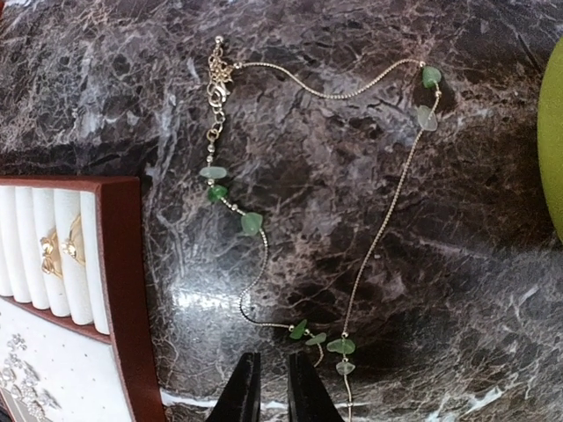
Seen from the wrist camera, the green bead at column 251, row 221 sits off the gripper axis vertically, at 4.1 centimetres up.
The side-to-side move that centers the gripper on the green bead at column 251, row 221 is 0.8 centimetres left.
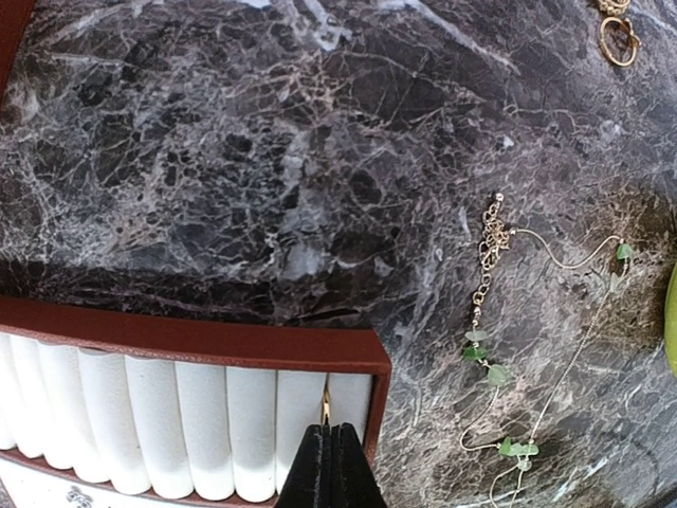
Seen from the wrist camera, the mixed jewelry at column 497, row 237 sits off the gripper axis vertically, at 4.5 centimetres up.
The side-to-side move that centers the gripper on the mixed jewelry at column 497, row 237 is 5.5 centimetres right.
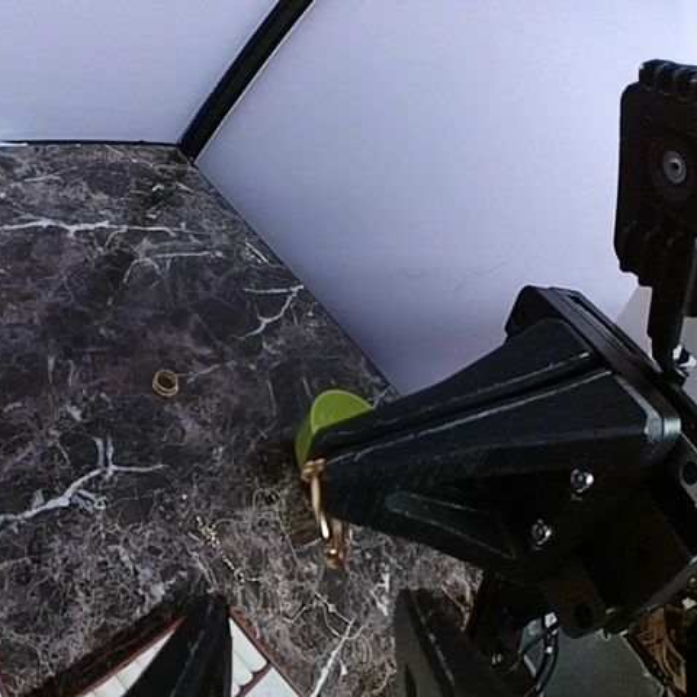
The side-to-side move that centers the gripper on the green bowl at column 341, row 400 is 3.2 centimetres right.
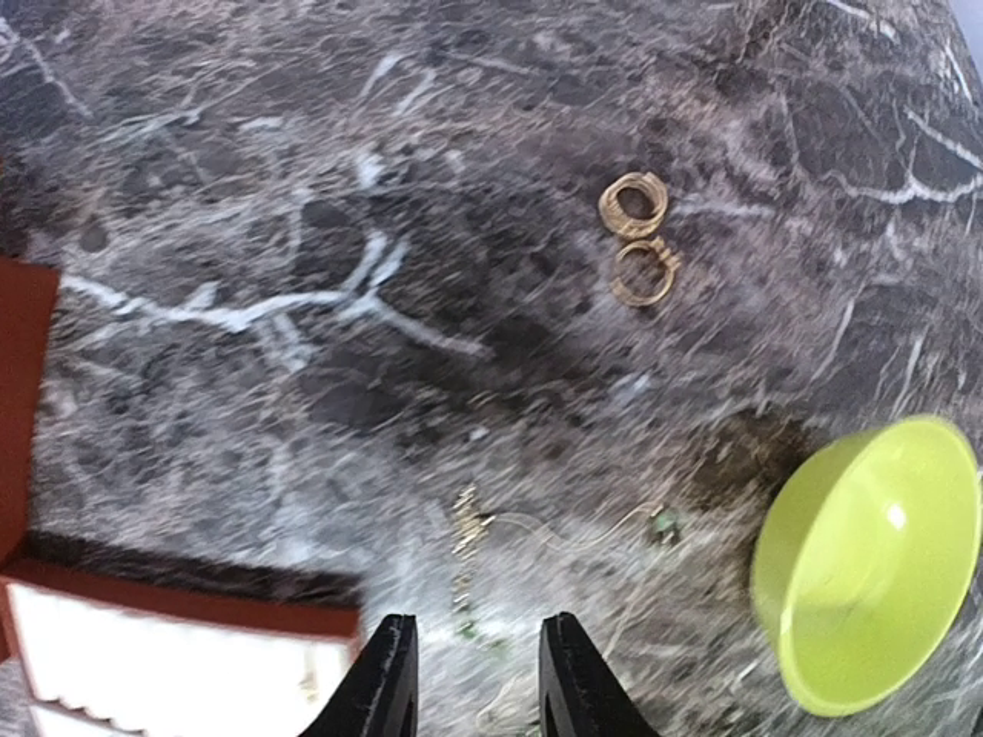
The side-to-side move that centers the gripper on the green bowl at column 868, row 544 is 16.8 centimetres right.
